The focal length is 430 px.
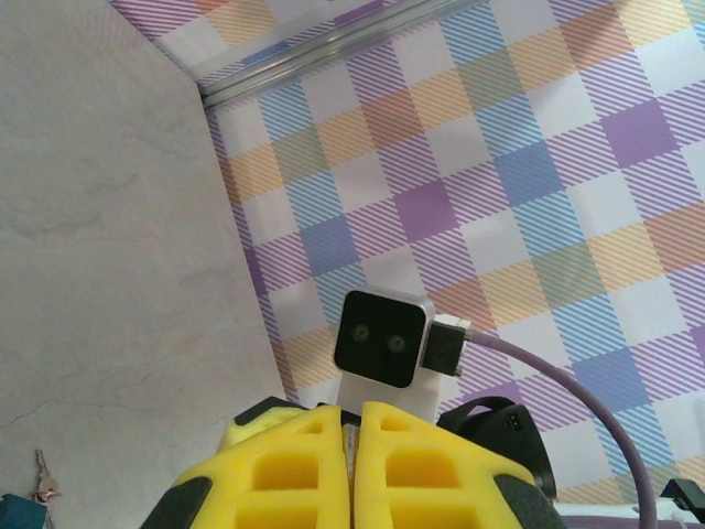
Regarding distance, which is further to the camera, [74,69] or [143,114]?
[143,114]

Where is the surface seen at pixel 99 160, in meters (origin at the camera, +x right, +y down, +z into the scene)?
(-0.235, -0.101, 0.410)

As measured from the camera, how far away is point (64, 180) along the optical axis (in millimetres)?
356

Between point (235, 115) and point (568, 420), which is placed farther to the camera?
point (235, 115)

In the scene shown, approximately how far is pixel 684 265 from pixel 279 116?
709mm

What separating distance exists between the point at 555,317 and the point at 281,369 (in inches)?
18.11

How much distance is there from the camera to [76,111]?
401 millimetres

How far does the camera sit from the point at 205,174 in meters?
0.65

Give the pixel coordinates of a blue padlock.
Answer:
(17, 514)

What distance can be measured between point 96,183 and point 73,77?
11.2 cm

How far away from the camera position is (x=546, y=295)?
26.99 inches

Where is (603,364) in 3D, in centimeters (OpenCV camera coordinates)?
(39.7, 15.2, 66.2)

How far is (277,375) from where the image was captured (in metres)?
0.65

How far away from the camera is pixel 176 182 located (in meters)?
0.55

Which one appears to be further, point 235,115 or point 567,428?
point 235,115

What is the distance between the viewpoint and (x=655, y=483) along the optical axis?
2.090ft

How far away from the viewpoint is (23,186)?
0.31 meters

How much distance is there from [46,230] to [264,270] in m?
0.46
